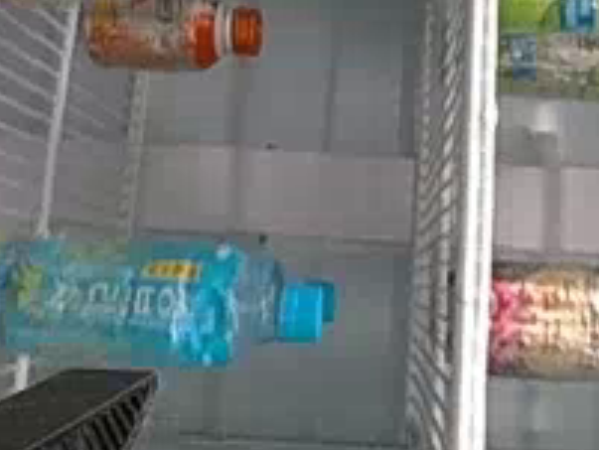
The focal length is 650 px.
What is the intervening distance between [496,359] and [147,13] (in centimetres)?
34.7

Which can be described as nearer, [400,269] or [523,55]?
[523,55]

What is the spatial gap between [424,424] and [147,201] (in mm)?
343

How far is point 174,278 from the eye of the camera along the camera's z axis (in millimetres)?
345

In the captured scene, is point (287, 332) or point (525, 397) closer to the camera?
point (287, 332)

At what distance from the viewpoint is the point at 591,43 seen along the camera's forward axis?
455mm

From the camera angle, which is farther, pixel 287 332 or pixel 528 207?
pixel 528 207

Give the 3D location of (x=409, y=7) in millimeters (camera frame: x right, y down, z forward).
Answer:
(117, -231, 662)

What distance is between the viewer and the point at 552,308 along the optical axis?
33.7 centimetres

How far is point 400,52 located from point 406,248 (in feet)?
0.68

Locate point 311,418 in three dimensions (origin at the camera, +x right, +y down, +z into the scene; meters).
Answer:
(0.014, 0.184, 0.637)

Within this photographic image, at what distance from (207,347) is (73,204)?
1.056 ft

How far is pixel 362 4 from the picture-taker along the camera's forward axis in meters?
0.67

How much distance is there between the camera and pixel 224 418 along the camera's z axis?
0.65 meters

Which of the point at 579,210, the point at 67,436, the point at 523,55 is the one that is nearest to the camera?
the point at 67,436

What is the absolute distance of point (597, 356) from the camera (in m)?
0.33

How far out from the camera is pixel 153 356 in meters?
0.35

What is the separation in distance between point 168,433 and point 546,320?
41.3 centimetres

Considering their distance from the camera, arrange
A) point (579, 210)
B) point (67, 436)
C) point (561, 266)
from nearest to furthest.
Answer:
point (67, 436), point (561, 266), point (579, 210)

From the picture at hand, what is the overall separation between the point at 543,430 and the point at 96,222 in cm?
46.7

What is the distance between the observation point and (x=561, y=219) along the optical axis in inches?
24.07

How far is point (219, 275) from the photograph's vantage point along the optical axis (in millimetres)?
346

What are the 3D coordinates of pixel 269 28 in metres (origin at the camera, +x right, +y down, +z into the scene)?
(-0.030, -0.207, 0.676)
